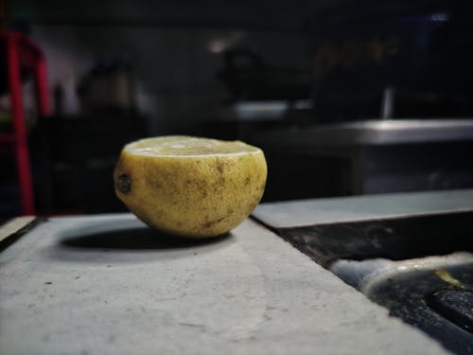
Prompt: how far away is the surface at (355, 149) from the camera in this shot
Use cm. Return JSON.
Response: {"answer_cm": 32.3}

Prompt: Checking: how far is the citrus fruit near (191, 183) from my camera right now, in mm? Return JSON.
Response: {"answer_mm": 216}

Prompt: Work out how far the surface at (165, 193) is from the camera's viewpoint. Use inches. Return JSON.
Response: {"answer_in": 8.6}

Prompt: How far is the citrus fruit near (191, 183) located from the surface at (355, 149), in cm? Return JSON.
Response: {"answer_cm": 13.7}

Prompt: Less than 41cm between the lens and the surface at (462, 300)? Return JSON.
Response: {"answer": true}

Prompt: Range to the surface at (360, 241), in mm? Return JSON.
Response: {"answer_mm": 241}

